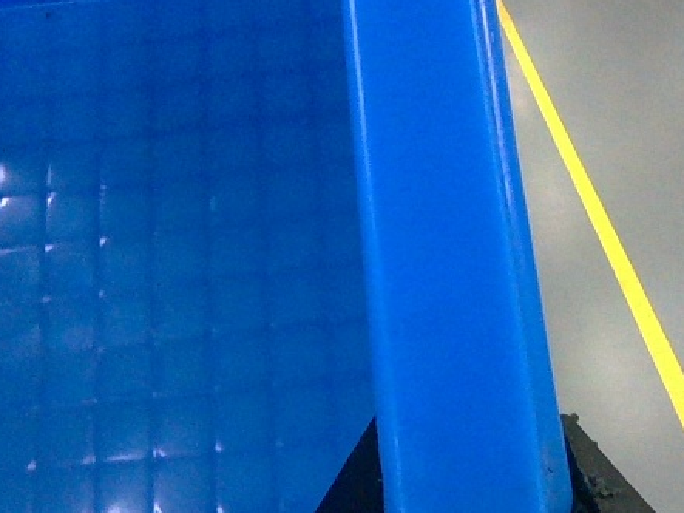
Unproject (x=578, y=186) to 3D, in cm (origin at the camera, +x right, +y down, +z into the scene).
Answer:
(73.3, -21.9, 186.8)

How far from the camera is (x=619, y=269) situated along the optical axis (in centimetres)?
159.6

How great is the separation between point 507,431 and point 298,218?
18.3 cm

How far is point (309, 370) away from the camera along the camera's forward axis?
22.4 cm

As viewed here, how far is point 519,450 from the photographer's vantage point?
0.204ft

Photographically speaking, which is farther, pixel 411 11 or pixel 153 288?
pixel 153 288

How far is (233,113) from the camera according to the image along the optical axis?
0.833 ft

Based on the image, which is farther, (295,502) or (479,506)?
(295,502)

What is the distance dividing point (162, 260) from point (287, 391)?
7.1 cm

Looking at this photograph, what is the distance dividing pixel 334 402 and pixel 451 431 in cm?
16.0

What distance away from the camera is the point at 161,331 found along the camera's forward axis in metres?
0.237

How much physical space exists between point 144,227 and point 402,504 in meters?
0.207

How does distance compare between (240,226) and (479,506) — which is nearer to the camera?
(479,506)

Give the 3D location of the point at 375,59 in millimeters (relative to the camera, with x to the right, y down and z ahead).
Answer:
(4, -24, 76)

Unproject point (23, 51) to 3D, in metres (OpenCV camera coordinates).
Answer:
(-0.128, -0.083, 0.270)

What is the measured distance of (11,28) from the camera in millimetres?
270

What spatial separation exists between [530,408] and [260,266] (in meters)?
0.182

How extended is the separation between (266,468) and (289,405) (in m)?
0.023

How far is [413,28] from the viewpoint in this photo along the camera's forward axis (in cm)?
7.7

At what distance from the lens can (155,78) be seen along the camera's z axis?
0.262 m

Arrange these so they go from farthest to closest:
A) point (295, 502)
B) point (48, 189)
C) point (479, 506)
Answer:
1. point (48, 189)
2. point (295, 502)
3. point (479, 506)

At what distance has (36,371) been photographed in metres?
0.239

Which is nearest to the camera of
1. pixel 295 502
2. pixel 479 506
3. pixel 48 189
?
pixel 479 506
